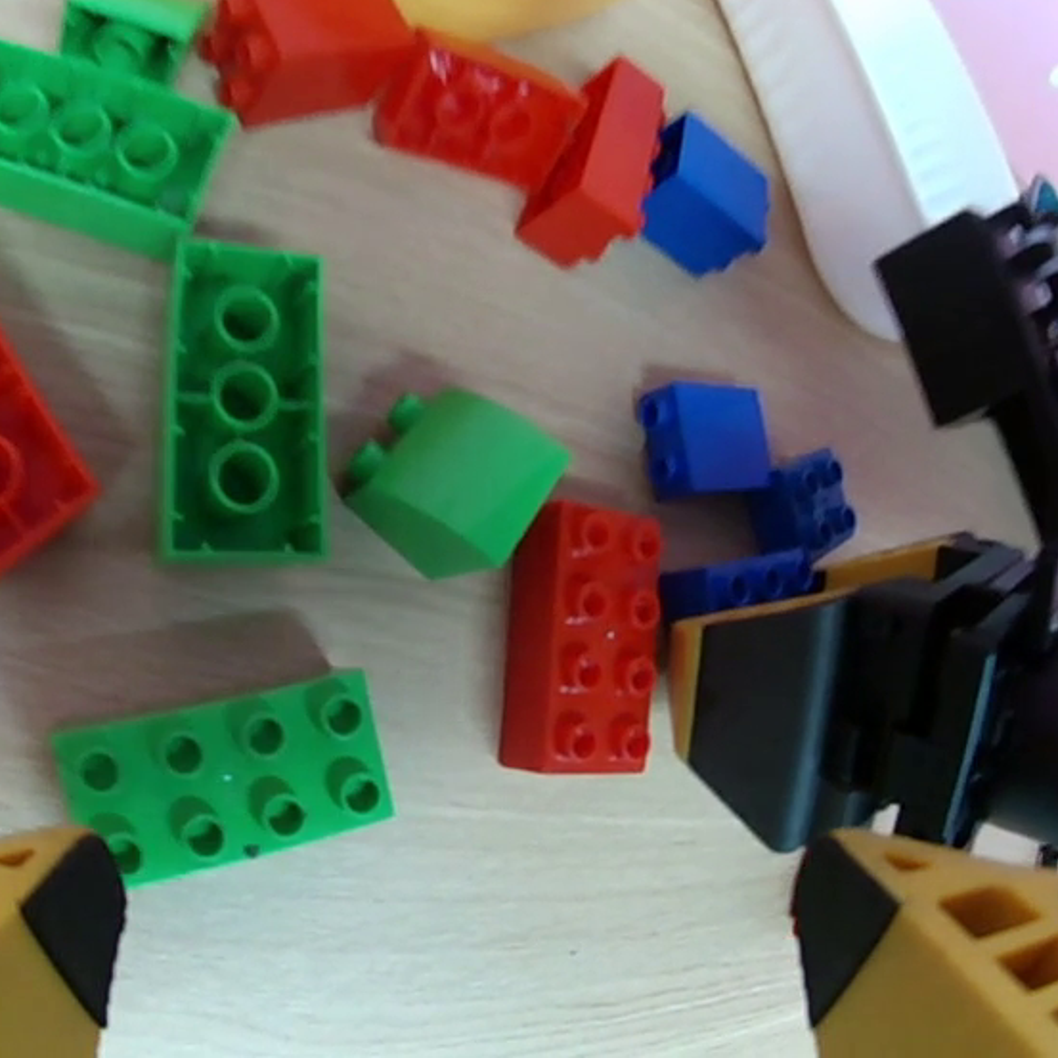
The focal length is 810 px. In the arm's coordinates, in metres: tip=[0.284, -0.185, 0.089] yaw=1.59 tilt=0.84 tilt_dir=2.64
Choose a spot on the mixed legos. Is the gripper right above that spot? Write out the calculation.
Mixed legos: pixel (240, 396)
Where the gripper would land: (305, 813)
Offset right in the image ≈ -0.014 m
Offset up in the image ≈ 0.081 m
Image right, in the arm's axes = (cos(yaw), sin(yaw)) = (cos(1.59), sin(1.59)) = (-0.019, 1.000)
Image up, in the arm's axes = (-sin(yaw), cos(yaw)) = (-1.000, -0.019)
Move = offset right · image right + offset up · image up = -0.014 · (-0.019, 1.000) + 0.081 · (-1.000, -0.019) = (-0.081, -0.016) m
Target = tip + move = (0.284, -0.185) + (-0.081, -0.016) = (0.203, -0.201) m
Length of the move = √((-0.081)² + (-0.016)²) = 0.083 m
Lined up (within 0.02 m)? 0.083 ≥ 0.02, so no
